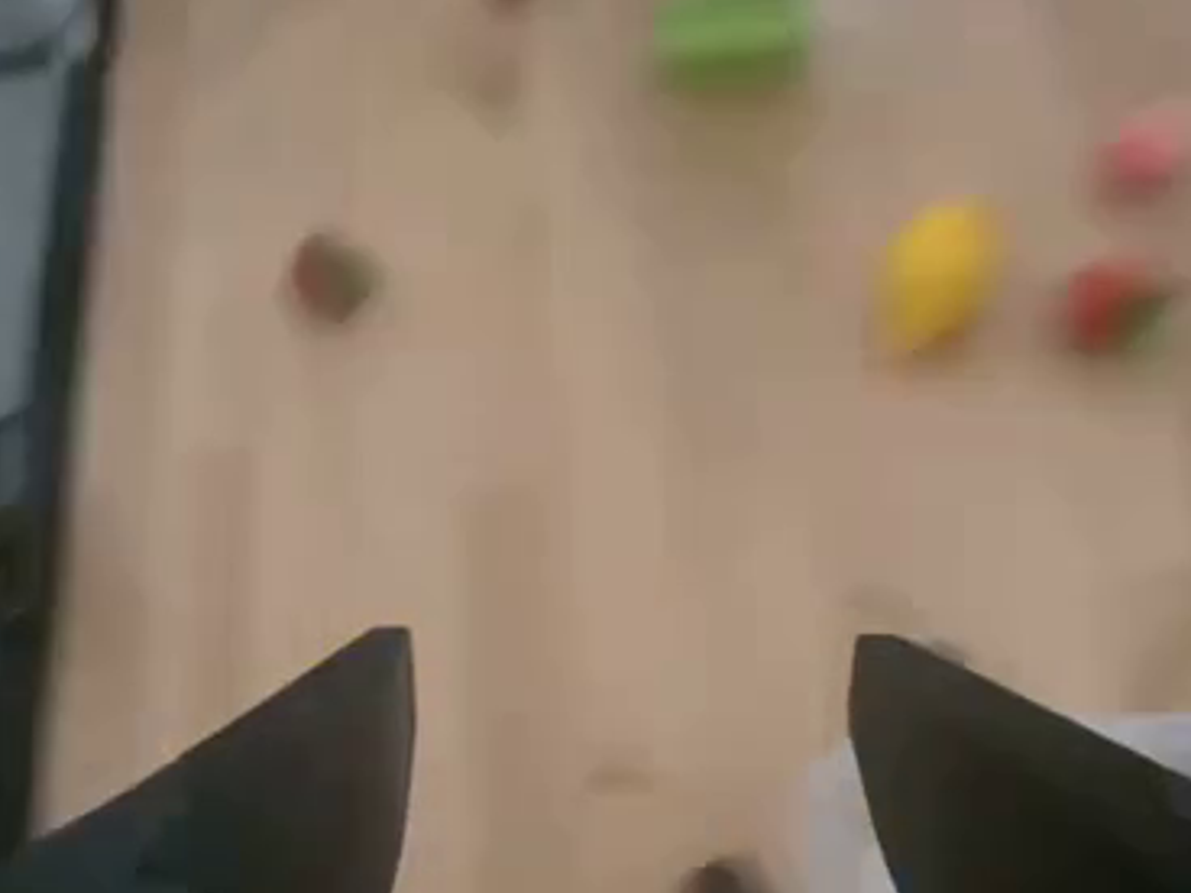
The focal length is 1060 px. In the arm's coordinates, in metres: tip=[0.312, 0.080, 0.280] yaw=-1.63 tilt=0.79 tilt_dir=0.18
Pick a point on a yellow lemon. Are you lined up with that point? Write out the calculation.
Yellow lemon: at (933, 263)
Spot straight below the gripper: (775, 880)
Error right in the image: about 0.084 m
Error up in the image: about 0.234 m
Image right, in the arm's axes = (cos(yaw), sin(yaw)) = (cos(-1.63), sin(-1.63)) = (-0.059, -0.998)
Image up, in the arm's axes = (-sin(yaw), cos(yaw)) = (0.998, -0.059)
Move = error right * image right + error up * image up = 0.084 * (-0.059, -0.998) + 0.234 * (0.998, -0.059) = (0.229, -0.098) m
Goal = tip + move = (0.312, 0.080) + (0.229, -0.098) = (0.541, -0.018) m
Distance to move = sqrt(0.229^2 + (-0.098)^2) = 0.249 m
Lined up (within 0.02 m)? 0.249 >= 0.02, so no
